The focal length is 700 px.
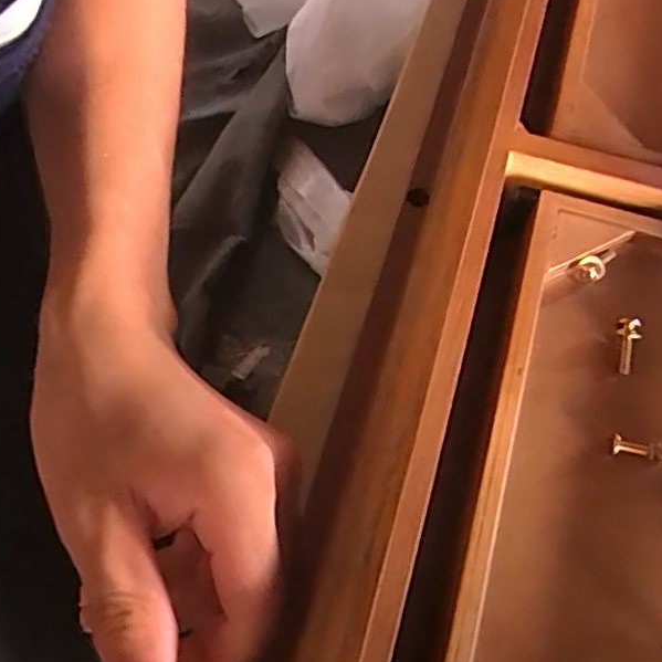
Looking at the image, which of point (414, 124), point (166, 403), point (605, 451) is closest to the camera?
point (166, 403)

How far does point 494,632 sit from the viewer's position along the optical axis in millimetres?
340

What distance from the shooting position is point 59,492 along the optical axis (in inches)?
8.84

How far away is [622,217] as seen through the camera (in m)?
0.443

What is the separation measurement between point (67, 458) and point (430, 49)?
50.0 cm

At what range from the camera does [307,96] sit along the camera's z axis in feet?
2.913

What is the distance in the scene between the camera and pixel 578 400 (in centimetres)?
38.9

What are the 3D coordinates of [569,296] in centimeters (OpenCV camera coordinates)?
(14.3, -2.0, 42.2)

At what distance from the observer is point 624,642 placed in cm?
33.5

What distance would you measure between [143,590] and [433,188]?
1.227 feet

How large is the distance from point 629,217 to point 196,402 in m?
0.325

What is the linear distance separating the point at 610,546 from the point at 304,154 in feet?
2.157

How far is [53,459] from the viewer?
0.757ft

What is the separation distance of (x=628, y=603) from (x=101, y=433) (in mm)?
272

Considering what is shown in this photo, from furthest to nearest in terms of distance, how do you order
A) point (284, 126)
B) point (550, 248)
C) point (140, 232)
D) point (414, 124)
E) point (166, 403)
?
1. point (284, 126)
2. point (414, 124)
3. point (550, 248)
4. point (140, 232)
5. point (166, 403)

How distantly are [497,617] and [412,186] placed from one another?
31.2cm

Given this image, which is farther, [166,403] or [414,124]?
[414,124]

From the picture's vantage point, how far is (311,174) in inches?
34.67

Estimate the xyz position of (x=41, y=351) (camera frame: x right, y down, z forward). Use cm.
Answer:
(-10.7, 0.8, 25.4)

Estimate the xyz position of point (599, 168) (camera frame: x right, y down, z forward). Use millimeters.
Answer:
(172, -104, 456)

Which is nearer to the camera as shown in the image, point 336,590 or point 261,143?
point 336,590

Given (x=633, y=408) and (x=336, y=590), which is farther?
(x=633, y=408)

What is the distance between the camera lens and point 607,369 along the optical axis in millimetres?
397
